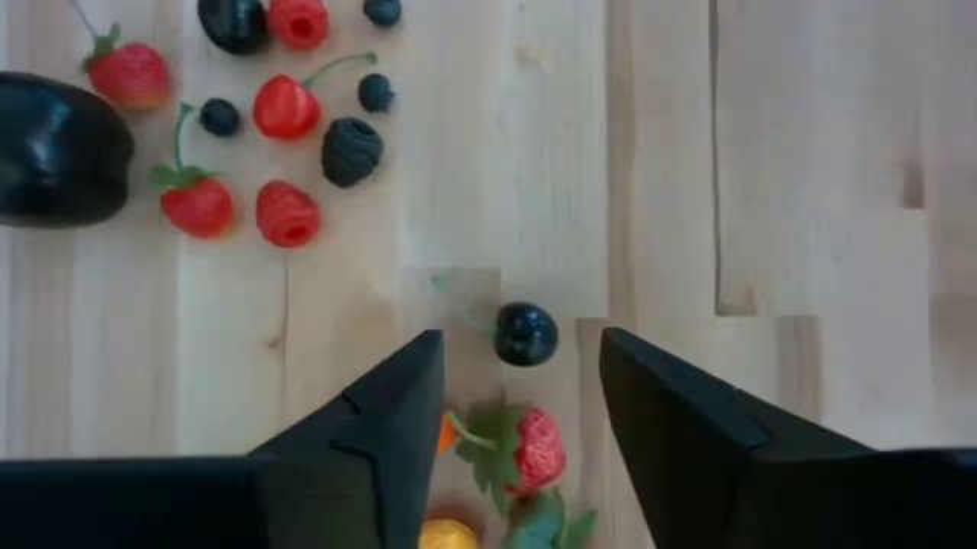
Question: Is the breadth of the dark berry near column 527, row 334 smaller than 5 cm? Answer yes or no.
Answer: Yes

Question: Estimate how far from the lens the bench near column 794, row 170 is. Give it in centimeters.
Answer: Roughly 20.5 cm

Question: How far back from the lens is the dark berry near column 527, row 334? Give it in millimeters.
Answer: Roughly 184 mm

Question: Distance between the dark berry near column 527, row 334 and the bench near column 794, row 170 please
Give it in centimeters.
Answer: Roughly 13.2 cm

